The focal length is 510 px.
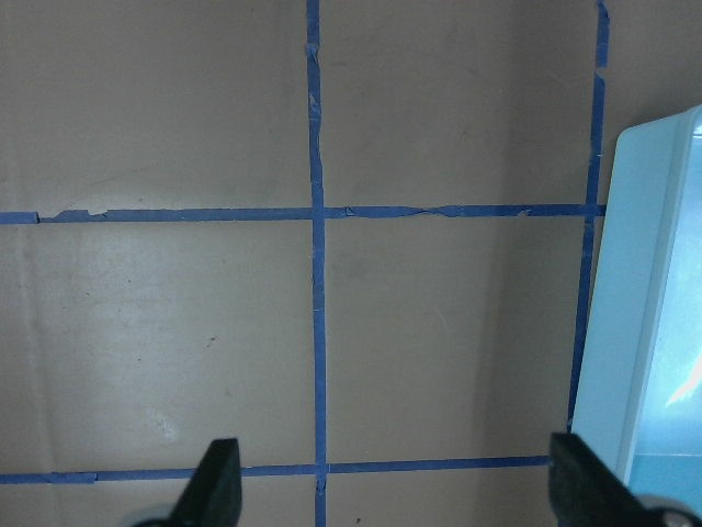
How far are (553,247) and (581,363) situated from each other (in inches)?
4.50

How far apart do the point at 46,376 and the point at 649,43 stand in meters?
0.59

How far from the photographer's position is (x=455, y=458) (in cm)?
48.4

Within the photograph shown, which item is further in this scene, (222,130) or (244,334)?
(244,334)

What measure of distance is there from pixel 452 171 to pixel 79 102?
0.31 m

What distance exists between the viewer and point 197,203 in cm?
42.5

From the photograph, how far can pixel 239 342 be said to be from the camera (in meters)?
0.45

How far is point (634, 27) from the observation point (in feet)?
1.37

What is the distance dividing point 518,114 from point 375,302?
0.658 ft

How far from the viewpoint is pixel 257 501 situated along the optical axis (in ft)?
1.58

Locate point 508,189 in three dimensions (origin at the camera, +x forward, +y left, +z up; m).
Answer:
(0.438, -0.130, 0.061)

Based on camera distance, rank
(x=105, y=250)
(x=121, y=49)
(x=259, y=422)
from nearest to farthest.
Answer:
(x=121, y=49) → (x=105, y=250) → (x=259, y=422)

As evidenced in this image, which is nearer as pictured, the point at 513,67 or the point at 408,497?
the point at 513,67

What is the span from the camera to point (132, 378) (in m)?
0.45

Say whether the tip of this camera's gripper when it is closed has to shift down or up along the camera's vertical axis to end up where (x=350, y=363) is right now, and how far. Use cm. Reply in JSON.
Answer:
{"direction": "down", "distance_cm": 3.4}

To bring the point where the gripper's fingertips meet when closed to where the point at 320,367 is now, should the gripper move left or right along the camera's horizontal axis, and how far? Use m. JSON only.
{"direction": "left", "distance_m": 0.044}

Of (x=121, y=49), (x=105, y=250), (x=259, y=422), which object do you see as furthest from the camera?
(x=259, y=422)

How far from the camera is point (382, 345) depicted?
0.46 m

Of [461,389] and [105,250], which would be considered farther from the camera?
[461,389]

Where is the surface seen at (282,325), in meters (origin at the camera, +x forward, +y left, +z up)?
(0.449, 0.066, -0.058)

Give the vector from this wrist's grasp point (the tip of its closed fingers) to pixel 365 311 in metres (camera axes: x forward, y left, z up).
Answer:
(0.291, 0.003, 0.015)

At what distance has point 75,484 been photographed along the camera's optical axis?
46.8cm

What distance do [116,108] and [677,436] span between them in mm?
591

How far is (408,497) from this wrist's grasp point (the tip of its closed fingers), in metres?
0.37

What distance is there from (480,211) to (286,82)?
19.5 centimetres

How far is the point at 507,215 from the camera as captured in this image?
442 millimetres

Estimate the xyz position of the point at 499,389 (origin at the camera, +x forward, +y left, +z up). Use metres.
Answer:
(0.473, -0.133, -0.120)
